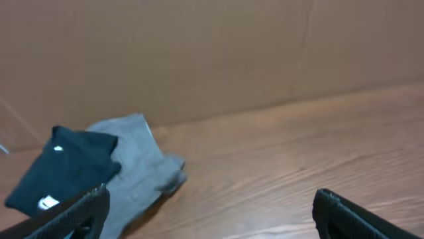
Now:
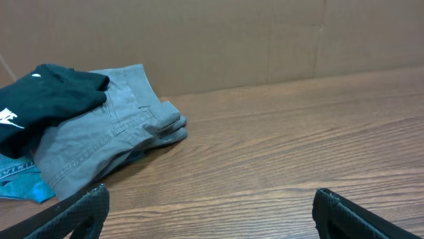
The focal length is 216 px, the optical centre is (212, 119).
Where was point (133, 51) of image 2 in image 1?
[131, 94]
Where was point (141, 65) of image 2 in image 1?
[142, 115]
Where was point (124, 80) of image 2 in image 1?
[129, 132]
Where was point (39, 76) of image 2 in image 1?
[61, 149]
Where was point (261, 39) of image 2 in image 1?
[246, 76]
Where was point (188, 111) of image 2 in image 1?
[184, 148]
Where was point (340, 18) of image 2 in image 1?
[315, 55]
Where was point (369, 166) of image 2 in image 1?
hidden
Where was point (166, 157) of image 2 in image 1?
[172, 202]
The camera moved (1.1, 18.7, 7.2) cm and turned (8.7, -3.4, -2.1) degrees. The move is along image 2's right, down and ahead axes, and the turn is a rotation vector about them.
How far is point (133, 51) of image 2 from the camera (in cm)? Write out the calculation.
Match in image 1: (131, 94)
Lens distortion: small
Without the rotation = (131, 94) rotated by (-8.7, 3.4, 2.1) degrees = (146, 124)
Disparity in y = 124 - 51 = 73 px
Pixels from centre = 124 - 119 = 5 px
Depth = (focal length · move down - pixels from centre · move ahead) / disparity = (216 · 18.7 - 5 · 7.2) / 73 = (4039.2 - 36) / 73 = 4003.2 / 73 = 54.8 cm
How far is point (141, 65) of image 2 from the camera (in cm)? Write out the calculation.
Match in image 1: (142, 115)
Lens distortion: small
Without the rotation = (142, 115) rotated by (-8.7, 3.4, 2.1) degrees = (155, 145)
Disparity in y = 145 - 65 = 80 px
Pixels from centre = 145 - 119 = 26 px
Depth = (focal length · move down - pixels from centre · move ahead) / disparity = (216 · 18.7 - 26 · 7.2) / 80 = (4039.2 - 187.2) / 80 = 3852 / 80 = 48.1 cm
